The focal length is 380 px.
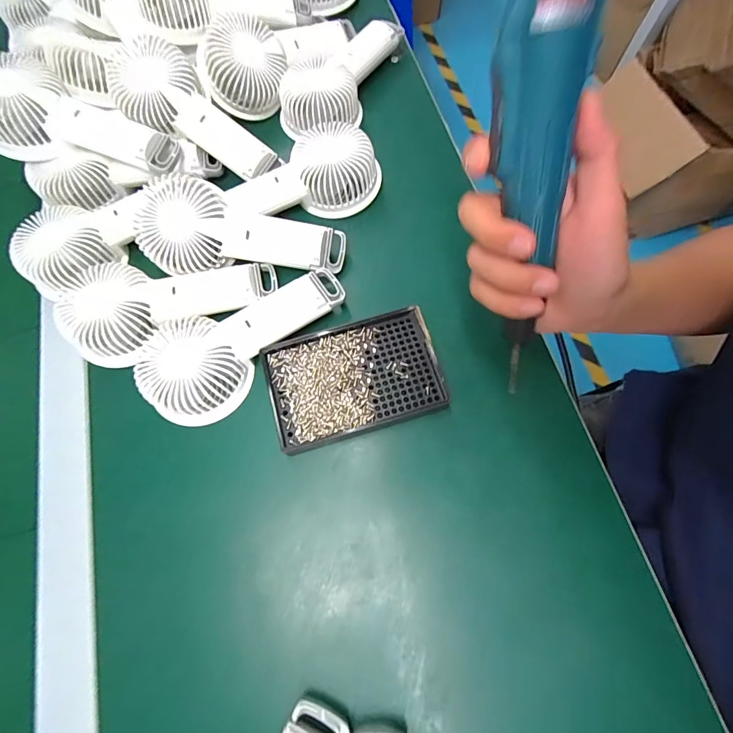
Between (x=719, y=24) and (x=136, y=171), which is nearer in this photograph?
(x=136, y=171)

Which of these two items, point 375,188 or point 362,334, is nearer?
point 362,334

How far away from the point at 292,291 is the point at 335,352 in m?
0.068

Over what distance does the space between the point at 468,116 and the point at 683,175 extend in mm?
741

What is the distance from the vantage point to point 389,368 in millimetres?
313

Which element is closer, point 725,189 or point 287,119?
point 287,119

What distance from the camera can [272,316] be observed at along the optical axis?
32.6cm

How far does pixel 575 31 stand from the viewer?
0.545ft

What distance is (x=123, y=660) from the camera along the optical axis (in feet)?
0.885

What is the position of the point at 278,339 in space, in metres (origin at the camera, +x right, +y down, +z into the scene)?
(-0.075, -0.023, 0.319)

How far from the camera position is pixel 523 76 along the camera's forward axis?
17.8cm

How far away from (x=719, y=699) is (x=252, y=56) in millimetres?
651

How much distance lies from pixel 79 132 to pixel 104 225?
8.8 centimetres

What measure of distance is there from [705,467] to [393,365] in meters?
0.260

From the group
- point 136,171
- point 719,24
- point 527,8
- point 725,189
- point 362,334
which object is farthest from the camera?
point 725,189

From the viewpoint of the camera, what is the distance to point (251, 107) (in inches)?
15.87

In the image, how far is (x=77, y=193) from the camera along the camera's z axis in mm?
358

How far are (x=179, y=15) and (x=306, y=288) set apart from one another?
0.314 metres

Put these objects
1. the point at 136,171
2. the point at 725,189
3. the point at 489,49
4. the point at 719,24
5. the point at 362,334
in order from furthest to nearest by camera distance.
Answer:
the point at 489,49 > the point at 725,189 > the point at 719,24 > the point at 136,171 > the point at 362,334

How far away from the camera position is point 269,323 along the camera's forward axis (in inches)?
12.75

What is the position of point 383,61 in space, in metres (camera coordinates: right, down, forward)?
(0.020, -0.357, 0.443)

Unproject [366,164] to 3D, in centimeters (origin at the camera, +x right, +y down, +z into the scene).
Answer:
(0.0, -19.6, 36.7)

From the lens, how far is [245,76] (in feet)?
1.244
